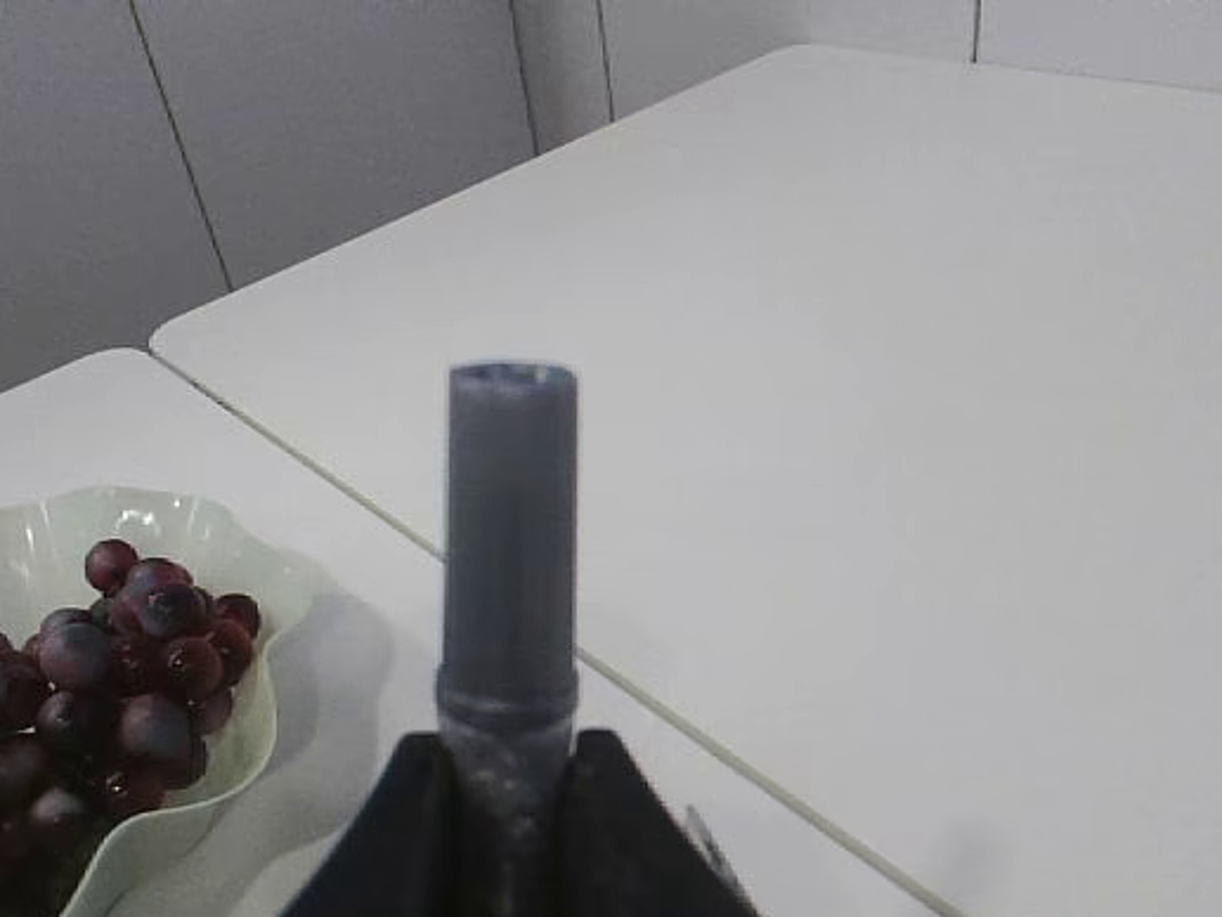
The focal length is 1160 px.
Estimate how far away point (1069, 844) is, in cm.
32.2
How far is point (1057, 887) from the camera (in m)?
0.31
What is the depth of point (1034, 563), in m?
0.41
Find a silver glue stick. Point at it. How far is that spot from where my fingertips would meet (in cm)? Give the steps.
Where the fingertips would meet: at (502, 766), depth ≈ 12.1 cm
Silver glue stick: at (509, 641), depth ≈ 10.3 cm
Forward = object depth − fingertip depth = 10.3 − 12.1 = -1.8 cm
Right of the fingertips ≈ 0.1 cm
Down from the fingertips ≈ -1.5 cm
Total distance = √(forward² + right² + down²) = √((-1.8)² + 0.1² + (-1.5)²) = 2.3 cm
